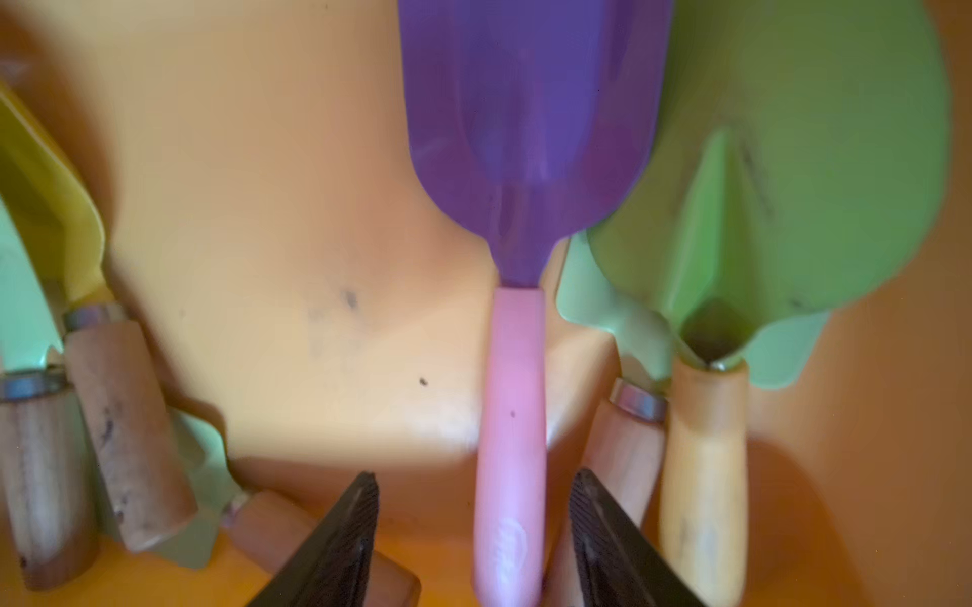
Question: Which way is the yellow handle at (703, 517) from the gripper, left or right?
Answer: Right.

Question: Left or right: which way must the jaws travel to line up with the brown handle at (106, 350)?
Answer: Left.

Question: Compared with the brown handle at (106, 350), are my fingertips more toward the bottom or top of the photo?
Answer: Bottom.

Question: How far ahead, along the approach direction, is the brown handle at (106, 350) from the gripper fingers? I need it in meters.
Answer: ~0.042 m.

